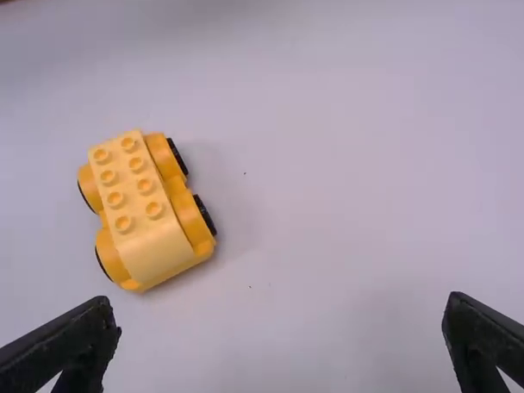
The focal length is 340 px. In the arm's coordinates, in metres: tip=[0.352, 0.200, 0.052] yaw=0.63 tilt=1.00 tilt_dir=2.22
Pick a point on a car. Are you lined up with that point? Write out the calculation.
Car: at (142, 208)
Going straight down, the gripper lands at: (287, 350)
Error right in the picture: about -0.071 m
Error up in the picture: about 0.063 m
Picture right, in the arm's axes = (cos(yaw), sin(yaw)) = (cos(0.63), sin(0.63)) = (0.808, 0.589)
Picture up, in the arm's axes = (-sin(yaw), cos(yaw)) = (-0.589, 0.808)
Move = error right * picture right + error up * picture up = -0.071 * (0.808, 0.589) + 0.063 * (-0.589, 0.808) = (-0.094, 0.009) m
Target = tip + move = (0.352, 0.200) + (-0.094, 0.009) = (0.258, 0.209) m
Length of the move = sqrt((-0.094)^2 + 0.009^2) = 0.094 m
Lined up (within 0.02 m)? 0.094 >= 0.02, so no
